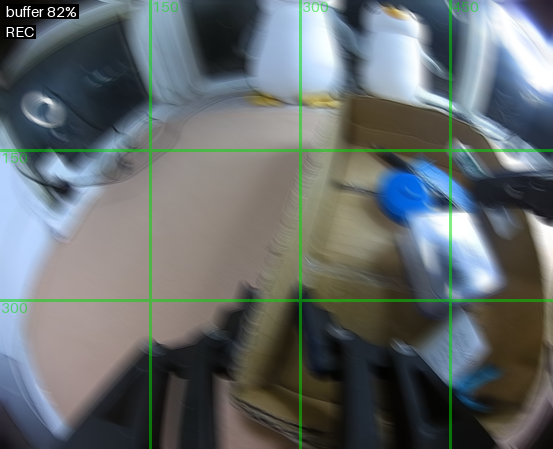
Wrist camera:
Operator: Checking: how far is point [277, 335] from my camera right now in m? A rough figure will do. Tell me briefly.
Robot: From the viewpoint of this photo, point [277, 335] is 0.10 m away.
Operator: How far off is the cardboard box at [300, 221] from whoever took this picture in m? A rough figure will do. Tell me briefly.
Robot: From the viewpoint of this photo, the cardboard box at [300, 221] is 0.11 m away.
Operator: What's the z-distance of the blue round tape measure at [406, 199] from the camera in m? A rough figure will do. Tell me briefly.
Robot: The distance between the lens and the blue round tape measure at [406, 199] is 0.15 m.
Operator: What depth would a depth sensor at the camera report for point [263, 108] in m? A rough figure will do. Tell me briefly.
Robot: The distance from the camera to point [263, 108] is 0.31 m.
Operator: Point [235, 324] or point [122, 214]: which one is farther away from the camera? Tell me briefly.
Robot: Between point [235, 324] and point [122, 214], the object deeper in the scene is point [122, 214].
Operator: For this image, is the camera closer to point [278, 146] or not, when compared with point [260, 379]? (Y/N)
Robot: N
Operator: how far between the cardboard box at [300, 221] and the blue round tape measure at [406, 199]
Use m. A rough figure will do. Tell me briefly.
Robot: Straight-line distance, the cardboard box at [300, 221] to the blue round tape measure at [406, 199]: 0.10 m.
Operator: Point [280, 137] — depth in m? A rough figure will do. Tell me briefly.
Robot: Point [280, 137] is at a depth of 0.25 m.
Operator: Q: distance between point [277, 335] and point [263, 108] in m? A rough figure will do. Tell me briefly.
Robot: The distance from point [277, 335] to point [263, 108] is 0.34 m.
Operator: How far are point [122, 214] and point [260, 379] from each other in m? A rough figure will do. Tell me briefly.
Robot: The Euclidean distance from point [122, 214] to point [260, 379] measures 0.24 m.
